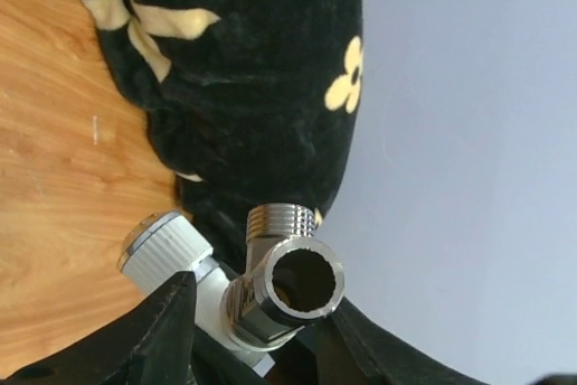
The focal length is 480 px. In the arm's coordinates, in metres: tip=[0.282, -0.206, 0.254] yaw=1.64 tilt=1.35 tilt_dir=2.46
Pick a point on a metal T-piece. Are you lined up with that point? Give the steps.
Metal T-piece: pixel (287, 285)
Going straight down, the gripper lands: left of the image
Error right in the image ≈ -0.013 m, ignoring height (the point only appears right of the landing spot because of the viewpoint)
Error up in the image ≈ 0.004 m
Image right, in the arm's axes = (cos(yaw), sin(yaw)) = (cos(1.64), sin(1.64)) = (-0.069, 0.998)
Image up, in the arm's axes = (-sin(yaw), cos(yaw)) = (-0.998, -0.069)
Move = error right × image right + error up × image up = -0.013 × (-0.069, 0.998) + 0.004 × (-0.998, -0.069) = (-0.003, -0.013) m
New position = tip + move = (0.282, -0.206) + (-0.003, -0.013) = (0.279, -0.219) m
Distance to move = √((-0.003)² + (-0.013)²) = 0.013 m
Lined up (within 0.02 m)? 0.013 < 0.02, so yes
